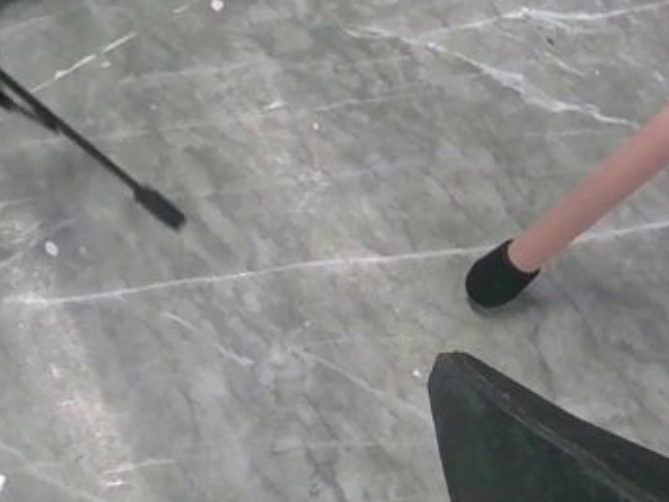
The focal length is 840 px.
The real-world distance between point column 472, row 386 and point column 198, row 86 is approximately 293 mm.
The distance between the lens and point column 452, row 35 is 387 mm.
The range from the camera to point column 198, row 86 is 393 mm.
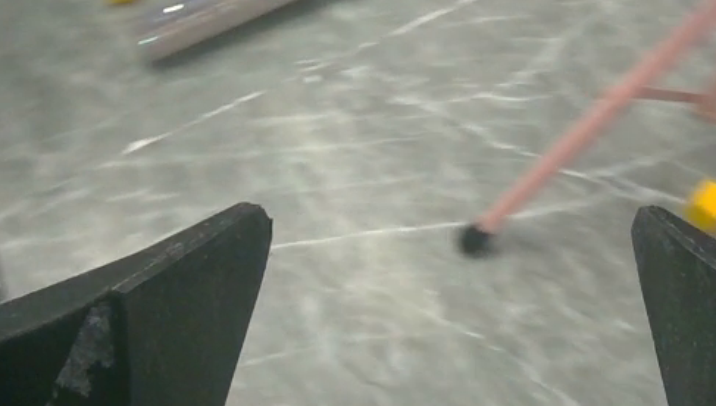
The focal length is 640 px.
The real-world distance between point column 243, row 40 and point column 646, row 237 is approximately 470 mm.
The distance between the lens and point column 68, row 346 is 88 mm.
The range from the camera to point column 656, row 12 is 526 mm.
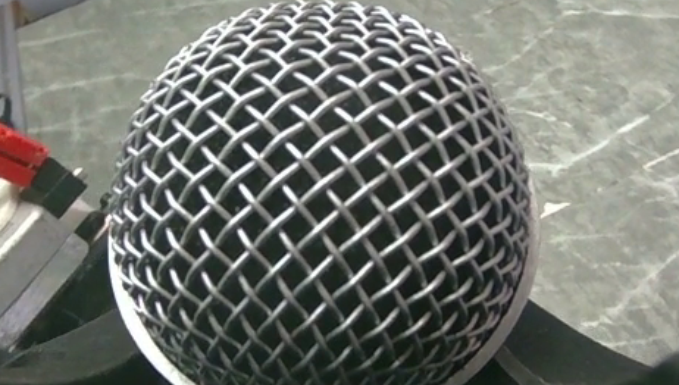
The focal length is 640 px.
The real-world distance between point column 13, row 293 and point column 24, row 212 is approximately 26 mm.
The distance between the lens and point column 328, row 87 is 65 mm.
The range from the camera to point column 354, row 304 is 61 mm.
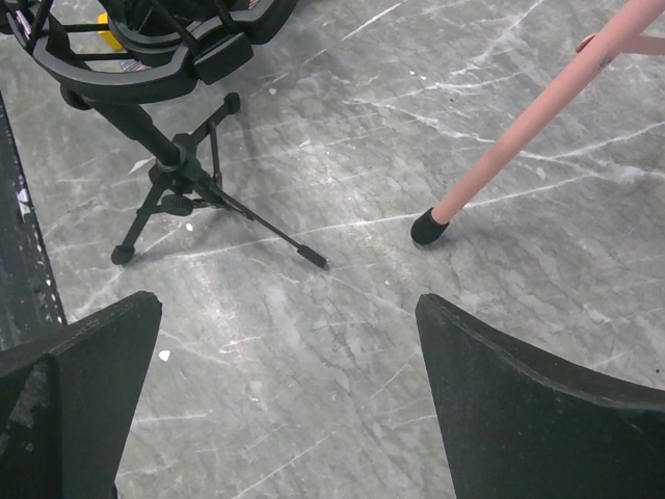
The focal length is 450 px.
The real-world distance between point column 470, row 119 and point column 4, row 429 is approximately 354 mm.
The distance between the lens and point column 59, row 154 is 428 mm.
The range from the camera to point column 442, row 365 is 126 mm.
